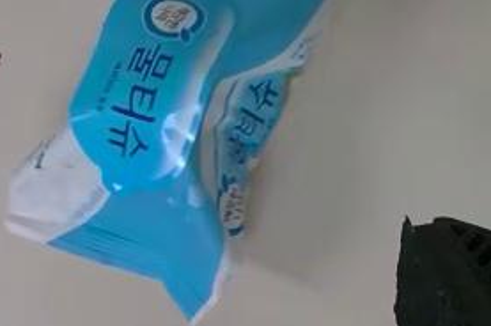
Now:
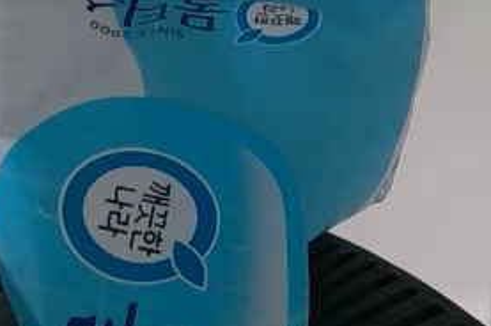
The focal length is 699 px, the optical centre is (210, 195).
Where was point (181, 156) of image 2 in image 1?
moved
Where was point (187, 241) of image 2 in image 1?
moved
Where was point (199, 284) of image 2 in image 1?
moved
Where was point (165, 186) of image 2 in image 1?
moved
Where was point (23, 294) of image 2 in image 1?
moved
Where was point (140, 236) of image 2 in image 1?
moved
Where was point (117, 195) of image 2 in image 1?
moved
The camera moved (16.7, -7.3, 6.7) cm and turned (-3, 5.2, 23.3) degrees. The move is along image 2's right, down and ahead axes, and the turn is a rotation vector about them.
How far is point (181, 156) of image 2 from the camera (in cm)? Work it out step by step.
Same point in image 1: it moved, so can't triangulate
Depth by eye ≈ 8.7 cm
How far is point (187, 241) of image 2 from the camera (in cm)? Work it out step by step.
Same point in image 1: it moved, so can't triangulate
Depth by eye ≈ 8.4 cm
